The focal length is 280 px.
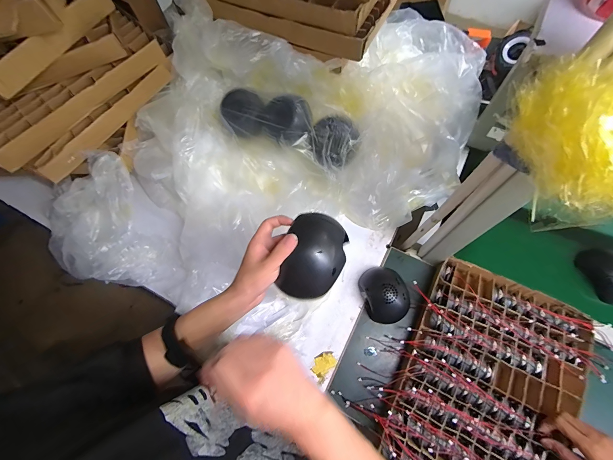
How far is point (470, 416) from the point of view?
54.7cm

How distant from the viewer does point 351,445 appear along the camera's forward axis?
285mm

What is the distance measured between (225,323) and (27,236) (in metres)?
1.93

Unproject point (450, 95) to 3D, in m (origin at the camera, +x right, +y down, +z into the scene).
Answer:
(0.381, -0.355, 0.738)

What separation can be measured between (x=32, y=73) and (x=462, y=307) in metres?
1.04

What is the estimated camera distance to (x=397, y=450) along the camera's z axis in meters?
0.53

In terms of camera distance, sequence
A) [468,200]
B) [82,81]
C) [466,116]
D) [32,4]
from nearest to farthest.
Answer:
[468,200] < [32,4] < [82,81] < [466,116]

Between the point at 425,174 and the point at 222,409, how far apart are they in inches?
26.14

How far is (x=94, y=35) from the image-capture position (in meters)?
0.62

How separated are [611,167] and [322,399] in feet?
1.02

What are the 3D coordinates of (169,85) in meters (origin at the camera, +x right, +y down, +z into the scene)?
(-0.387, -0.408, 0.788)

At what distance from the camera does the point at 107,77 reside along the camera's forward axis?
651 millimetres

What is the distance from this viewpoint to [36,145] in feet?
2.09

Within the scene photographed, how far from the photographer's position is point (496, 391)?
1.837ft

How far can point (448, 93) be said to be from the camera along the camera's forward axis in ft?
2.43

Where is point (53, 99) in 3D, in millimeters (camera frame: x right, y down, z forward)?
(-578, -299, 638)

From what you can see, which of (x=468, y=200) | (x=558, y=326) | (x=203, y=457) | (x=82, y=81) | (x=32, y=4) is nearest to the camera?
(x=203, y=457)

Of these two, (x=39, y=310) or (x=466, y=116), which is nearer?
(x=466, y=116)

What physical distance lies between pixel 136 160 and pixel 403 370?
2.721 feet

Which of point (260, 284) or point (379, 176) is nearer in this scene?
point (260, 284)

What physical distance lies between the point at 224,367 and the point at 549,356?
0.67m

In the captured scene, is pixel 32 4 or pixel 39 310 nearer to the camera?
pixel 32 4

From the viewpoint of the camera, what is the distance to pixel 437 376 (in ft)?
1.88
